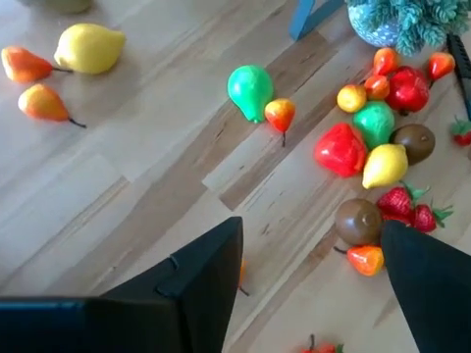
Q: If I'm facing the camera, should I look to my right or left of the dull green-brown round fruit seen at column 413, row 135 to find the yellow plastic lemon seen at column 90, row 44?
A: right
Q: If the dull green-brown round fruit seen at column 413, row 135 and the yellow plastic lemon seen at column 90, row 44 traded places, would the yellow plastic lemon seen at column 90, row 44 then be on the left or right of the dull green-brown round fruit seen at column 413, row 135 in the photo?
A: right
Q: In pixel coordinates where y counts downward from the top row, which of the yellow plastic lemon seen at column 90, row 44 or the dull green-brown round fruit seen at column 413, row 135 has the larger y value?
A: the dull green-brown round fruit
